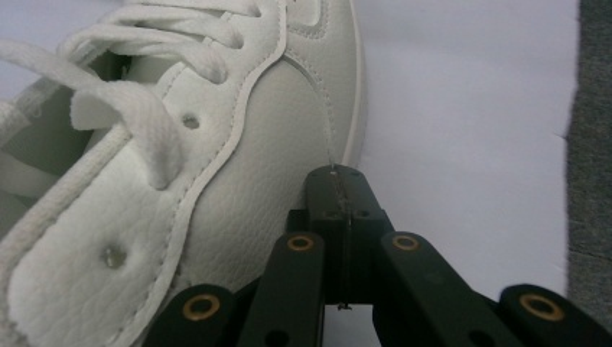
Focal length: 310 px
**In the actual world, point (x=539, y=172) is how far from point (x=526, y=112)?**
31 mm.

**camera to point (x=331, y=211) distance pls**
81 mm.

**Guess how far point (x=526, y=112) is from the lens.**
153 mm.

